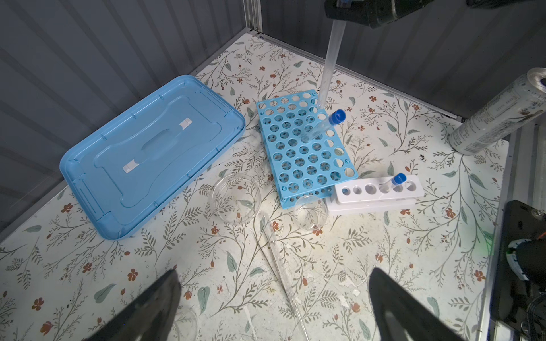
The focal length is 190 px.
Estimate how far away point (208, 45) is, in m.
0.557
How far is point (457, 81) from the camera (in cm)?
44.3
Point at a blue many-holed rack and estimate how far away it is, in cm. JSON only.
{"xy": [310, 166], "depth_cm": 31.9}
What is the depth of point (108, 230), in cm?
33.7
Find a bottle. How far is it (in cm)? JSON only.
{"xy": [338, 116], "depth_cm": 24.4}
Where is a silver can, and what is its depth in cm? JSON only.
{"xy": [499, 124], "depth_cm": 31.5}
